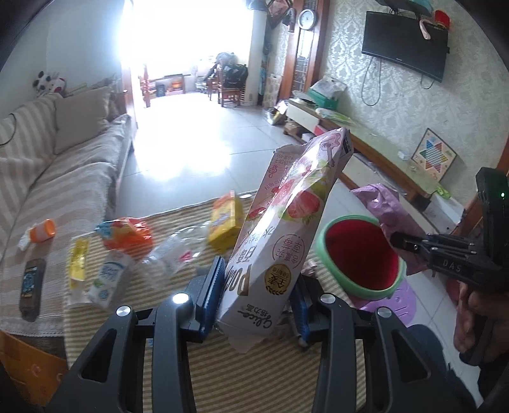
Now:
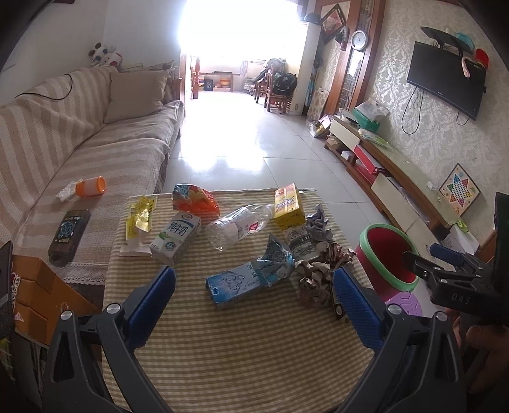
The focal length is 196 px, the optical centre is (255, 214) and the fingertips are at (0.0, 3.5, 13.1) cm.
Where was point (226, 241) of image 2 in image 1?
[161, 278]
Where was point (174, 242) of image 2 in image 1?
[107, 290]
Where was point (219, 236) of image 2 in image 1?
[149, 276]
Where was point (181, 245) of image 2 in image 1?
[114, 292]
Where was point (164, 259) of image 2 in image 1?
[103, 309]
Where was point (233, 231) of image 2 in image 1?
[162, 268]
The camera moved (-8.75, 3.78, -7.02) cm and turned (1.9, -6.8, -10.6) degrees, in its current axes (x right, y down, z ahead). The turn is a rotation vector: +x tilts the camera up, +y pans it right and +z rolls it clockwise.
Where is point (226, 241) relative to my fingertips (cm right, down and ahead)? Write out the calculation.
Match in image 1: (161, 278)
Lens distortion: too large to triangulate
Estimated depth ≈ 36.0 cm
Right of the camera ≈ -5.3 cm
Down from the camera ≈ 5.2 cm
From the fingertips = (right, down, depth) - fingertips = (-5.3, 5.2, 36.0) - (0.0, 3.5, 13.1) = (-5.3, 1.7, 22.9) cm
Would the fingertips close on that exact spot? no
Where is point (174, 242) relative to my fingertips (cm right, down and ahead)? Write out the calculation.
Match in image 1: (107, 290)
Lens distortion: too large to triangulate
Estimated depth ≈ 33.3 cm
Right of the camera ≈ -14.7 cm
Down from the camera ≈ 5.2 cm
From the fingertips = (right, down, depth) - fingertips = (-14.7, 5.2, 33.3) - (0.0, 3.5, 13.1) = (-14.7, 1.7, 20.2) cm
Would the fingertips close on that exact spot? no
